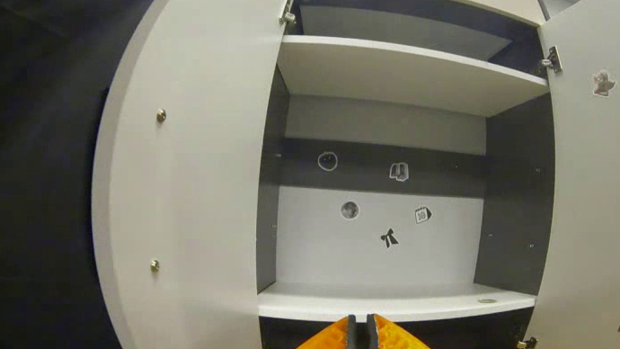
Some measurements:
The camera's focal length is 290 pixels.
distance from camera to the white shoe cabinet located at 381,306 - 38.7 cm
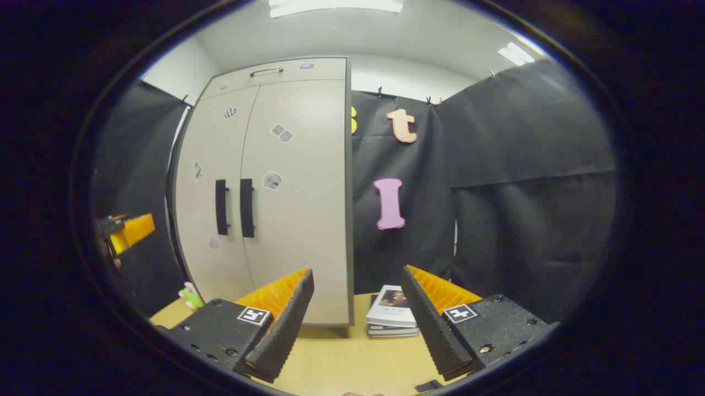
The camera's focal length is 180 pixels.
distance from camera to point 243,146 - 36.3 cm
